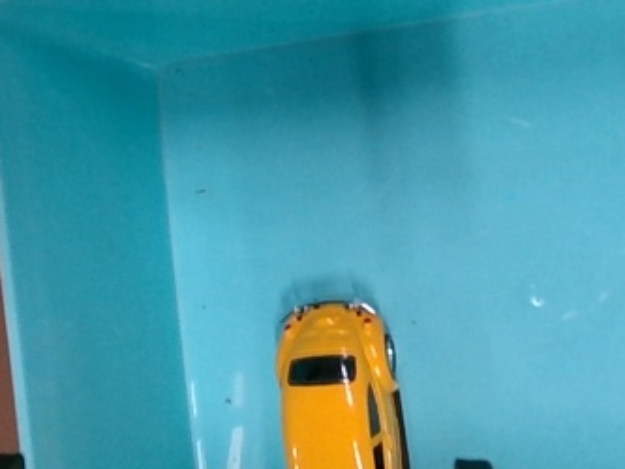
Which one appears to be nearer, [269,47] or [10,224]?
[10,224]

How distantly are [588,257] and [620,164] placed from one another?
0.04m

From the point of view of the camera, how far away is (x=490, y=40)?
0.28m

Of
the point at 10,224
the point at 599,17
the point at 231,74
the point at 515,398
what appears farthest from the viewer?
the point at 231,74

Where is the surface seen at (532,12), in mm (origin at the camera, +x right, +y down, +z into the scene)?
(83, -84, 273)

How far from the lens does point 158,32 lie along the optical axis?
27.1cm

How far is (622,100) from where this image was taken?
10.49 inches

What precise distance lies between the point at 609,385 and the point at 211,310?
163 millimetres

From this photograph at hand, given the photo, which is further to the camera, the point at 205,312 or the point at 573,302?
the point at 205,312

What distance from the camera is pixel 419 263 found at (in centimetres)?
29.3

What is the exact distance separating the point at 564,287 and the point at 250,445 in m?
0.15

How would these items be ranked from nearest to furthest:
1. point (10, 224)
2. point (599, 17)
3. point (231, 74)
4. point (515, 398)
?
point (10, 224)
point (599, 17)
point (515, 398)
point (231, 74)

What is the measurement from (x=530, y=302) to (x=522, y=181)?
0.154ft

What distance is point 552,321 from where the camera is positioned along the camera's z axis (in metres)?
0.28

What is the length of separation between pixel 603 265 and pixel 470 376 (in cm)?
6.6

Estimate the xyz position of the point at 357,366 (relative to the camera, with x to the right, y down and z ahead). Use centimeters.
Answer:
(1.6, 4.9, 27.1)

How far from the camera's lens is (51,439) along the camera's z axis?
0.24 m

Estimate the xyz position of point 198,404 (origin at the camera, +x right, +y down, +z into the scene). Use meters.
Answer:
(-0.051, 0.076, 0.325)

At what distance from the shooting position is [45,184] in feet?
0.81

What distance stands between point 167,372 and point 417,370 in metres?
0.11

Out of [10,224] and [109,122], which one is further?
[109,122]

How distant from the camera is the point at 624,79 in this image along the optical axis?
0.27 metres

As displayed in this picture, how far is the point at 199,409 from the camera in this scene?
1.067 ft
